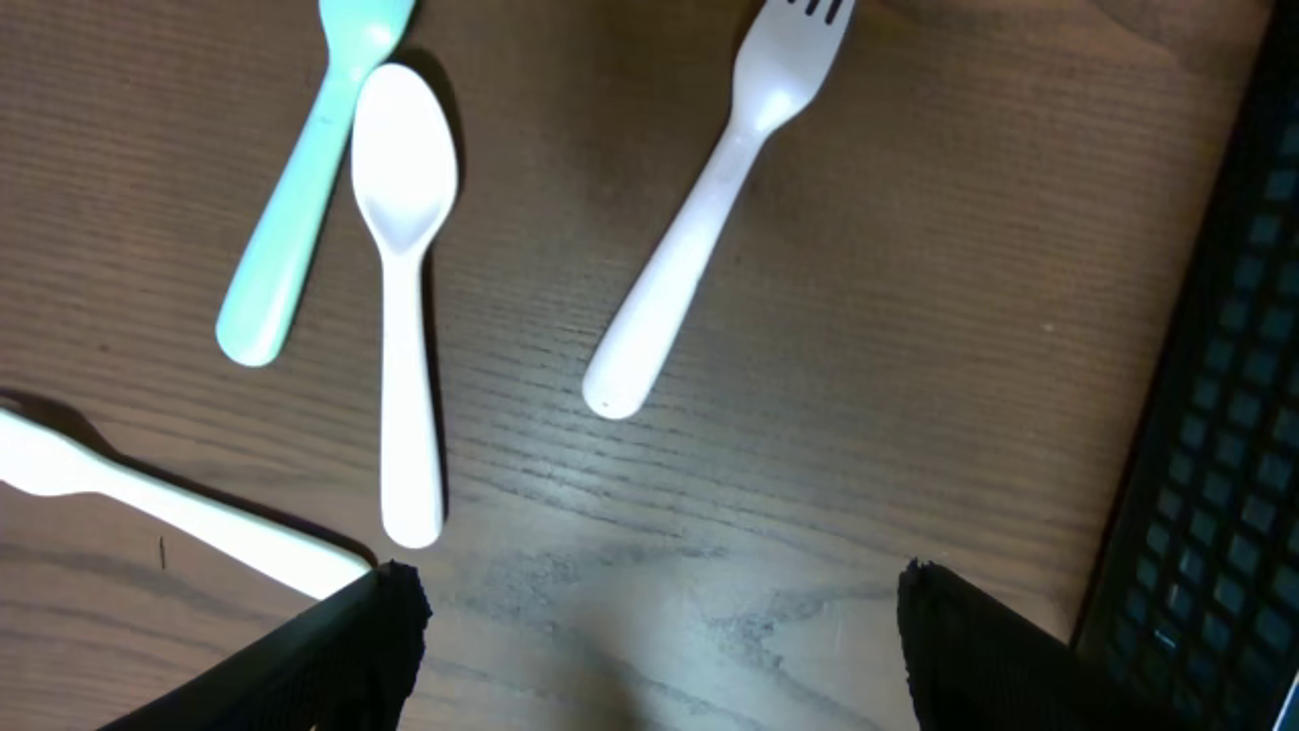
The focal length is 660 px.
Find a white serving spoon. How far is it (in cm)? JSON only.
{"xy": [402, 149], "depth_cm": 19.8}
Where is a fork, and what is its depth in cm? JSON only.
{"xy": [796, 33], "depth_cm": 18.6}
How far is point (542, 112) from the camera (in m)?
0.204
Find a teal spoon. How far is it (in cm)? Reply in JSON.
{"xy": [268, 291], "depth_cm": 21.3}
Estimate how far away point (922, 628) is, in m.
0.088
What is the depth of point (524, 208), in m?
0.212
